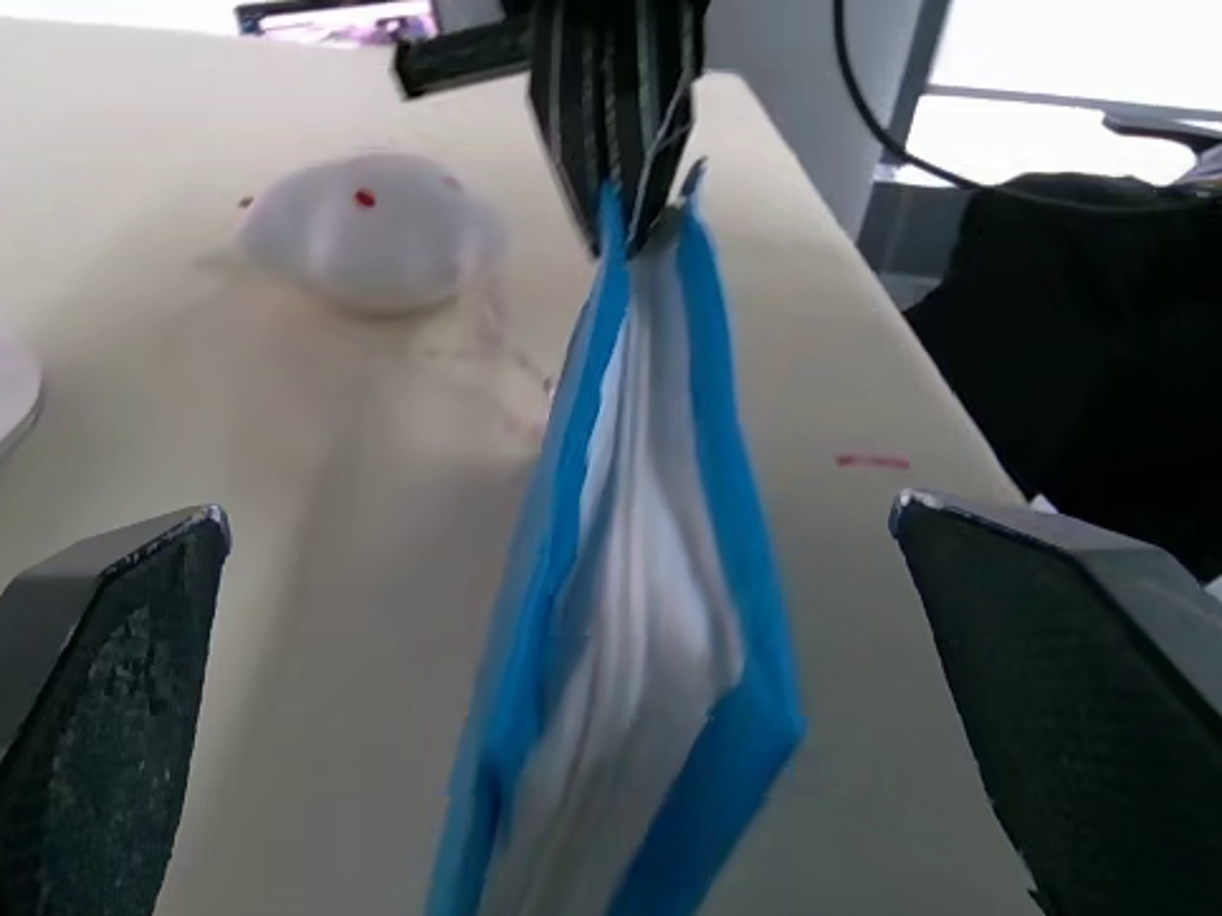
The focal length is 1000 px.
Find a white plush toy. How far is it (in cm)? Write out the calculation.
Pixel: (375, 231)
Edge pixels: (282, 180), (478, 281)
Size in pixels = √((478 - 282)² + (281 - 180)²) = 220 px
Real size ≈ 7.3 cm
Distance = focal length × real size / size in pixels = 1000 × 7.3 / 220 = 33.2 cm
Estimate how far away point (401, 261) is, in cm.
32.2
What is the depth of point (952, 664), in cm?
9.4
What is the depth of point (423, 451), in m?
0.266
